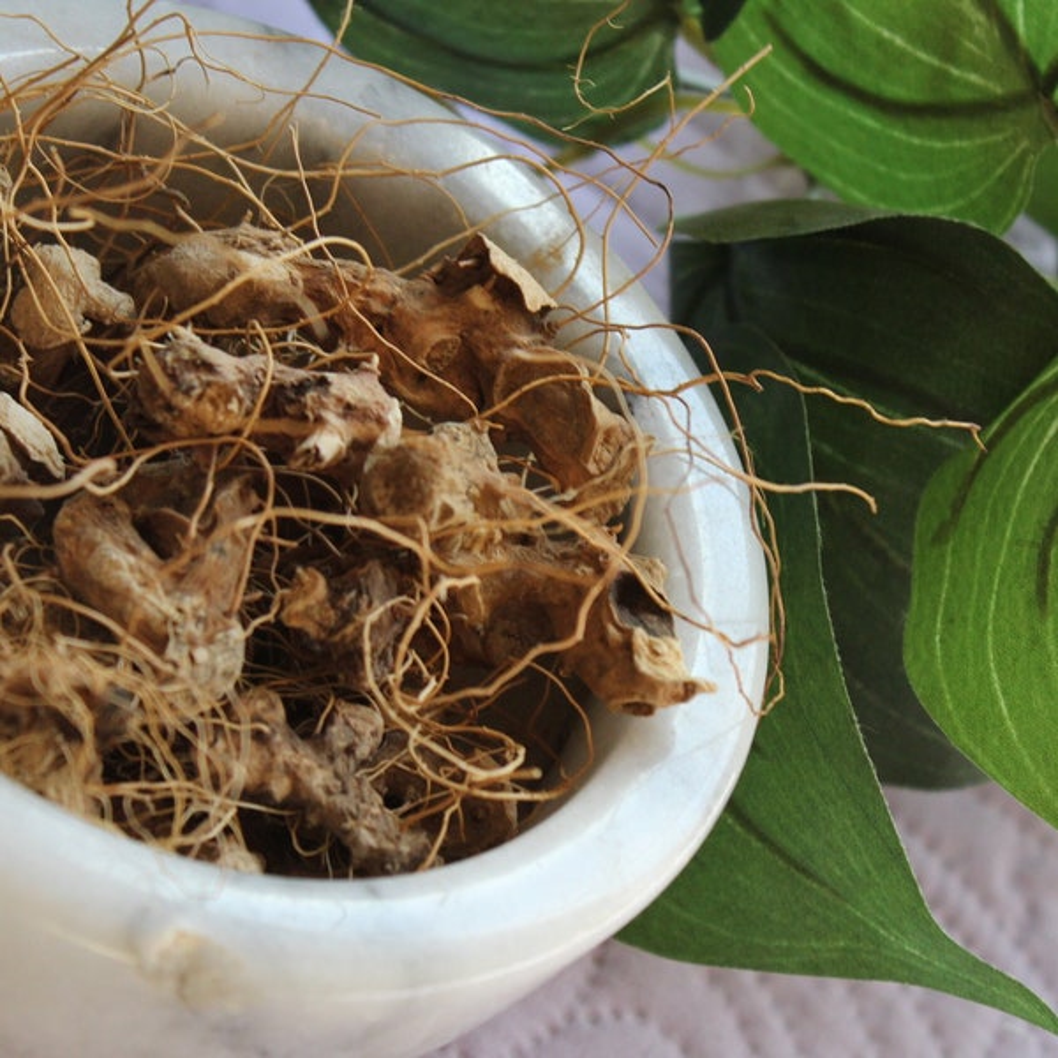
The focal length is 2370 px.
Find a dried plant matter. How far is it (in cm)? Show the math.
Pixel: (64, 297)
Edge pixels: (11, 307), (129, 295)
Span in pixels = sqrt((129 - 11)^2 + (307 - 295)^2) = 119 px
Physical span ≈ 1.2 cm
Depth = focal length * physical span / span in pixels = 2370 * 1.2 / 119 = 23.9 cm
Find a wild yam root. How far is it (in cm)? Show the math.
Pixel: (422, 341)
Edge pixels: (178, 242), (640, 439)
Span in pixels = sqrt((640 - 178)^2 + (439 - 242)^2) = 502 px
Physical span ≈ 5.3 cm
Depth = focal length * physical span / span in pixels = 2370 * 5.3 / 502 = 25.0 cm
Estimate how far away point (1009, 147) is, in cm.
33.0
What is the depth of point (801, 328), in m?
0.329
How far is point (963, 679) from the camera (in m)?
0.308
